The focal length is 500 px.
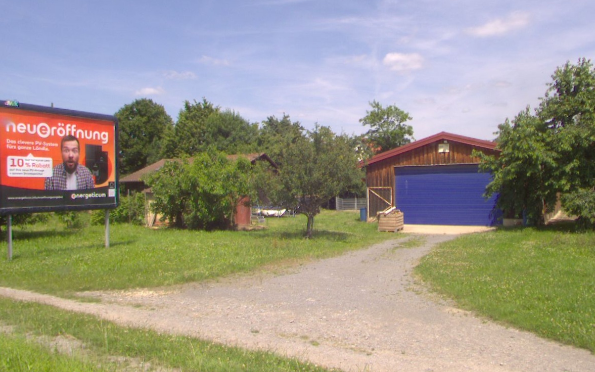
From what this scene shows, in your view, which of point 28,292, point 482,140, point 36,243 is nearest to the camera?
point 28,292

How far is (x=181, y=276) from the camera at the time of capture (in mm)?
11382

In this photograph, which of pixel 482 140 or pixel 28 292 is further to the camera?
pixel 482 140

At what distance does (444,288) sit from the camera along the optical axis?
9560mm

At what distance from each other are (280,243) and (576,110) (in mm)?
13226

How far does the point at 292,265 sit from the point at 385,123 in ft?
158

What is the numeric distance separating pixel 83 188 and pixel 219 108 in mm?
42487

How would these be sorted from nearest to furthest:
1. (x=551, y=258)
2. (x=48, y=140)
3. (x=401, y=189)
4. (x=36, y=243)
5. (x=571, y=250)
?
(x=551, y=258) → (x=571, y=250) → (x=48, y=140) → (x=36, y=243) → (x=401, y=189)

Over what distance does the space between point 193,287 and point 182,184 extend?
1245cm

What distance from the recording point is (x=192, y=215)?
73.1ft

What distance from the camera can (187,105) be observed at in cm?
5635

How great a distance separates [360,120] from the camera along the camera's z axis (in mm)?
61055

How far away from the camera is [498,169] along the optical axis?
21639 millimetres

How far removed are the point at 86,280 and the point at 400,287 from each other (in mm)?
6674

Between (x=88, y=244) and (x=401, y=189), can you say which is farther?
(x=401, y=189)

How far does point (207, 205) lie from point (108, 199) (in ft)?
17.3

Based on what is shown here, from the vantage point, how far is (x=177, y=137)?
5443cm

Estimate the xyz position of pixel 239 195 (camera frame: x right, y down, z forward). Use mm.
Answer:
(-2445, 397, 20979)

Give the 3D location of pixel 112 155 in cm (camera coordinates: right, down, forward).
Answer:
(-586, -93, 1597)

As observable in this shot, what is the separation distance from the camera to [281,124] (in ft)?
214

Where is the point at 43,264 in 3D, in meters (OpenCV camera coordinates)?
(-6.20, 1.85, 12.32)

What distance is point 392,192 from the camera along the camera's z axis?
2872cm

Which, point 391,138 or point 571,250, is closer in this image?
point 571,250
